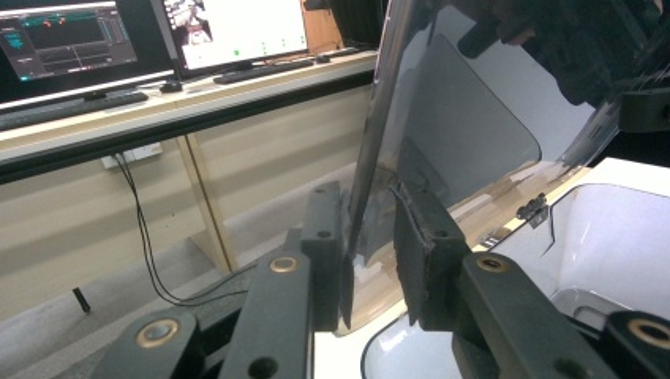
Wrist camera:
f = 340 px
lens-to-point at [18, 136] distance (cm)	89.9
front-most of the point at [139, 48], the point at [332, 81]	point at [332, 81]
the point at [108, 228] camera range (cm)	109.7
the point at [125, 245] distance from viewpoint (cm)	114.4
camera-nearest of the point at [271, 195] and the point at [487, 26]	point at [487, 26]
est. distance the point at [271, 195] to the point at [108, 228] (cm)	60.3
Euclidean the point at [18, 136]–the point at [139, 48] (cm)	57.2
